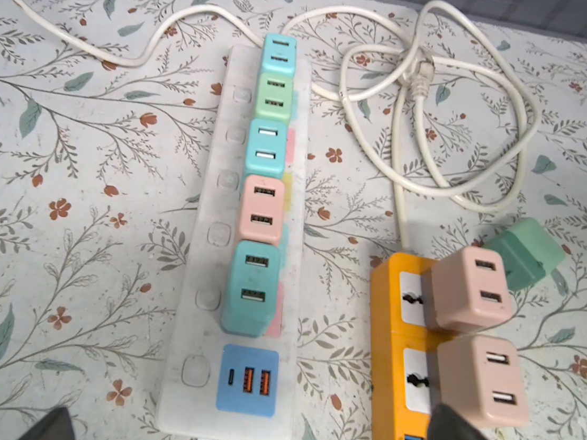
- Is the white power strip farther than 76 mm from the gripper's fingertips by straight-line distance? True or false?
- true
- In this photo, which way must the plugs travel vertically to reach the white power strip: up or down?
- down
